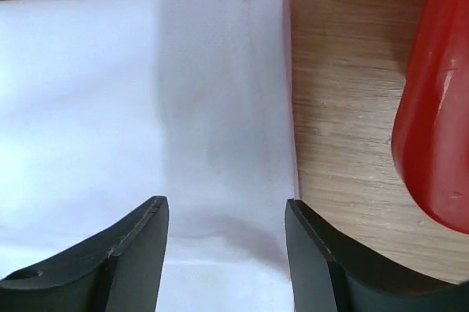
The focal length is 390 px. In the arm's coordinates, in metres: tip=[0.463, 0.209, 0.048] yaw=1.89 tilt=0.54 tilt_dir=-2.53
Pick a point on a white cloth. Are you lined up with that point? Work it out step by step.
White cloth: at (62, 109)
Going straight down, the gripper lands at: (236, 176)
Gap right in the picture ≈ -0.080 m
Gap up in the picture ≈ 0.028 m
Picture right, in the arm's axes = (cos(yaw), sin(yaw)) = (cos(1.89), sin(1.89)) = (-0.314, 0.949)
Picture up, in the arm's axes = (-sin(yaw), cos(yaw)) = (-0.949, -0.314)
Move = gap right · picture right + gap up · picture up = -0.080 · (-0.314, 0.949) + 0.028 · (-0.949, -0.314) = (-0.001, -0.085) m
Target = tip + move = (0.463, 0.209) + (-0.001, -0.085) = (0.462, 0.124) m
Length of the move = √((-0.001)² + (-0.085)²) = 0.085 m
Lined up (within 0.02 m)? 0.085 ≥ 0.02, so no
